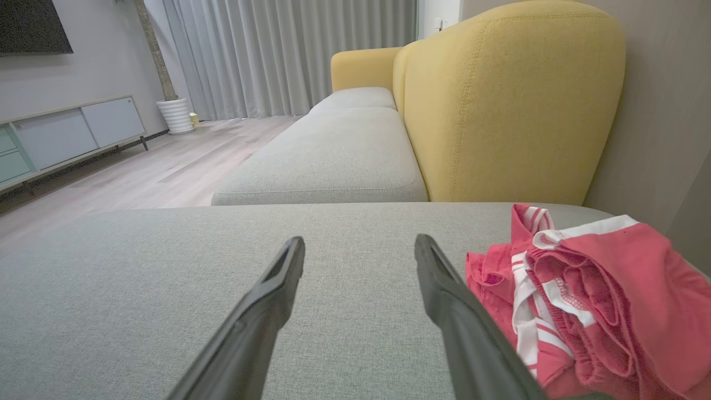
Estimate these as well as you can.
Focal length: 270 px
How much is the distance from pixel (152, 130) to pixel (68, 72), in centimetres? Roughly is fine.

91 centimetres

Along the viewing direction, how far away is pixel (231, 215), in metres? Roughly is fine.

0.49 metres

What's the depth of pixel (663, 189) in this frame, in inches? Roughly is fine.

16 inches

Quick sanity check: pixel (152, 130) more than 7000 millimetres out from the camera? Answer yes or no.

no

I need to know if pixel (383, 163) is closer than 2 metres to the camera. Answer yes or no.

yes

